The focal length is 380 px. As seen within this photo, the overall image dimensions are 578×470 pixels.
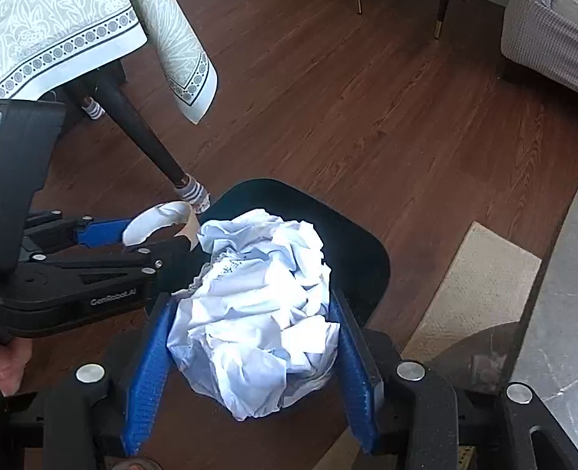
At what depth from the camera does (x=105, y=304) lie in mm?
157

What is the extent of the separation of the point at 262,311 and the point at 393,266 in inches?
24.17

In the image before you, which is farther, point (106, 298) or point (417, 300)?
point (417, 300)

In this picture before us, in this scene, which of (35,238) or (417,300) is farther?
(417,300)

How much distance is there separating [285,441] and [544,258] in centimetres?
53.5

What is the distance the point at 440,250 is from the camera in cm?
68.3

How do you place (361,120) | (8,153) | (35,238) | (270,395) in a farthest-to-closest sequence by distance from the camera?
(361,120) → (35,238) → (8,153) → (270,395)

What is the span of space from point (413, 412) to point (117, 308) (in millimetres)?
141

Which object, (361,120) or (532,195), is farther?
(361,120)

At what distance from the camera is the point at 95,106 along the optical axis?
3.144 ft

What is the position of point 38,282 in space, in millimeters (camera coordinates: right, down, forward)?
(-106, 23, 137)

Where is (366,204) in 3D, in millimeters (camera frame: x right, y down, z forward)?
(157, -59, 754)

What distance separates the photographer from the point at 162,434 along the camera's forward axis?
556mm

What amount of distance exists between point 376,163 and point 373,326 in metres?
0.36

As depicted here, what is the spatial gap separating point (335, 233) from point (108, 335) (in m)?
0.49

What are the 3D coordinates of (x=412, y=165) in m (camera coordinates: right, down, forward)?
(0.272, -0.146, 0.790)

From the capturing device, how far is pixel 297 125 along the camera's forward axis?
34.81 inches

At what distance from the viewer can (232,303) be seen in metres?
0.10

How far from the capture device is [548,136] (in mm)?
795

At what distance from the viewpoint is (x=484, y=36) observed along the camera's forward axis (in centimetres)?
103.0

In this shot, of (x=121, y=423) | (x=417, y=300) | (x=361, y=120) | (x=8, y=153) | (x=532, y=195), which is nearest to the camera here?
(x=121, y=423)

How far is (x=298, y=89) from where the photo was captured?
3.134 ft

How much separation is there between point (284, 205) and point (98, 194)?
23.11 inches
